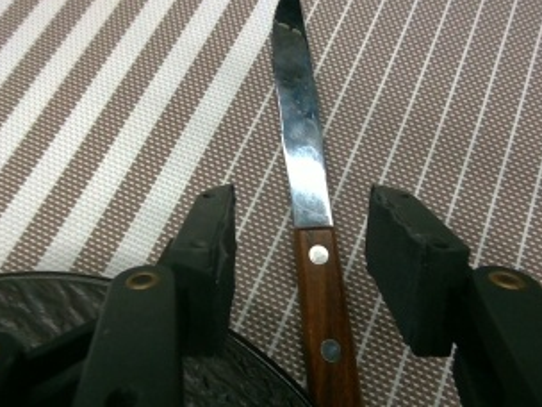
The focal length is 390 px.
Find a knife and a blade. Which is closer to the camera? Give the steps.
Knife: at (327, 332), depth ≈ 9.5 cm
Blade: at (293, 66), depth ≈ 14.8 cm
Comparison: 9.5 < 14.8
Closer to the camera: knife
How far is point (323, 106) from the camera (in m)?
0.147
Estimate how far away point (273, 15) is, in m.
0.161
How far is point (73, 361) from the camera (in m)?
0.062
